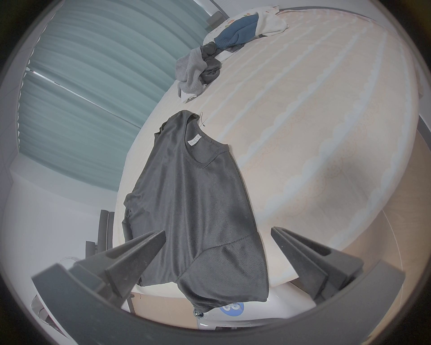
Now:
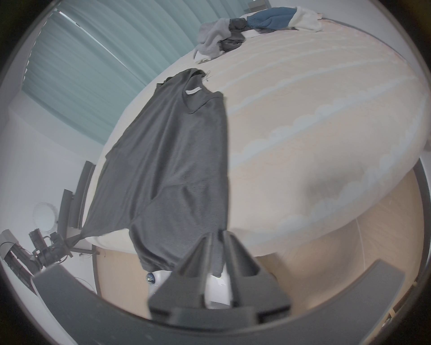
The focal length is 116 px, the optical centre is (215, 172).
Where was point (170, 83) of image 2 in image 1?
[167, 130]
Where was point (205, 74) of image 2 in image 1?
[199, 117]
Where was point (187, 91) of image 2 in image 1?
[189, 142]
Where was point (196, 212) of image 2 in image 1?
[239, 265]
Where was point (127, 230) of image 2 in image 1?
[174, 283]
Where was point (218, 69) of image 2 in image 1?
[210, 108]
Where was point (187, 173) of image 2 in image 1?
[221, 234]
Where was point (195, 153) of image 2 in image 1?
[222, 213]
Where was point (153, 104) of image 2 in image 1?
[158, 155]
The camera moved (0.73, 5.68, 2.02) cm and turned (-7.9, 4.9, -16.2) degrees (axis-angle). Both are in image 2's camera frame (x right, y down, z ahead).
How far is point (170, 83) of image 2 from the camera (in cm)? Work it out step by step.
In image 1: (167, 130)
Lens distortion: too large to triangulate
Depth ≈ 30.4 cm
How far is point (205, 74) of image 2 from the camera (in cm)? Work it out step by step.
In image 1: (199, 117)
Lens distortion: too large to triangulate
Depth ≈ 24.4 cm
